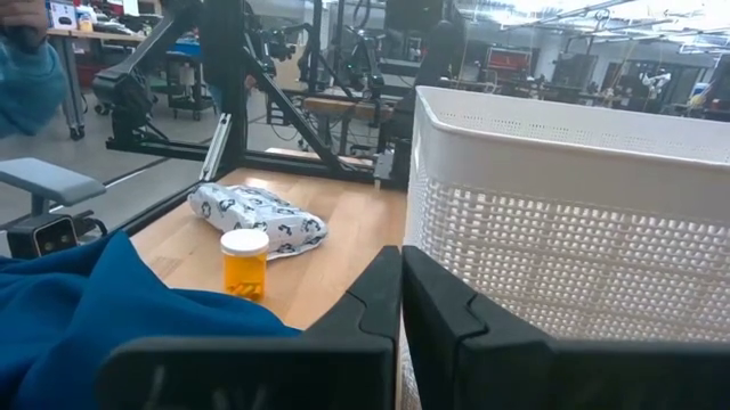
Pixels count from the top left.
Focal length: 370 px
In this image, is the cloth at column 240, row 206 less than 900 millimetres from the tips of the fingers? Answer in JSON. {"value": true}
